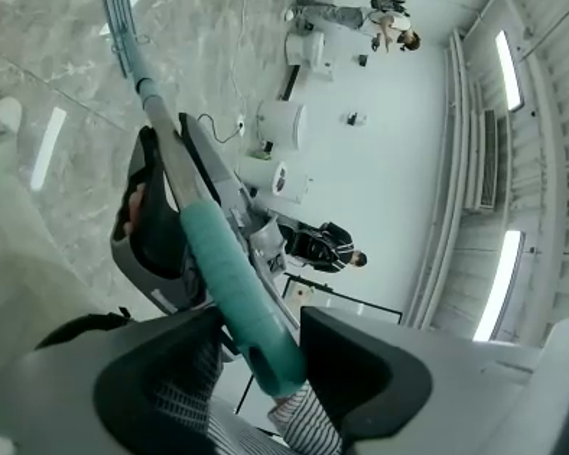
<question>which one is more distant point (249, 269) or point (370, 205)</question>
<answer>point (370, 205)</answer>
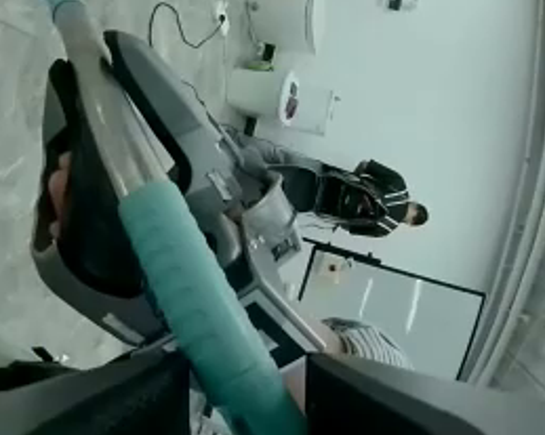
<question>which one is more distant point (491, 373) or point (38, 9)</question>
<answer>point (491, 373)</answer>
